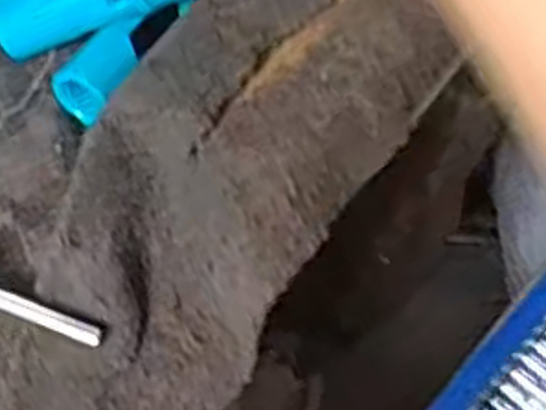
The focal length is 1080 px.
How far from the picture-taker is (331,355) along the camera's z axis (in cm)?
97.4

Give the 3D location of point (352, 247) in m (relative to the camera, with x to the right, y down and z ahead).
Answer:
(0.064, 0.036, 0.949)

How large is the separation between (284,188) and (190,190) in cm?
3.4

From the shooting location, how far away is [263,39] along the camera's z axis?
42.8 centimetres

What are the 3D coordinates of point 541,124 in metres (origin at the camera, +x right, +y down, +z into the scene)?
(0.074, -0.023, 0.327)

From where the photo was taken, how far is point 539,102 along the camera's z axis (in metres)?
0.323

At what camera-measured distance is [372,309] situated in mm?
955

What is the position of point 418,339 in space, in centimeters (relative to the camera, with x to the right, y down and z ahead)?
(11.7, 11.2, 94.6)

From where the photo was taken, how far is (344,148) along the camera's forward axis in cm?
41.4

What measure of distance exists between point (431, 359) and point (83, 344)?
0.607 m

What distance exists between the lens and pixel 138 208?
0.400 metres

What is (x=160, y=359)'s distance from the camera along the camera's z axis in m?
0.383

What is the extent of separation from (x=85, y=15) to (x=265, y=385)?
578mm

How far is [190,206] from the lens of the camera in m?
0.399

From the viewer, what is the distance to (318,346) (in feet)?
3.202
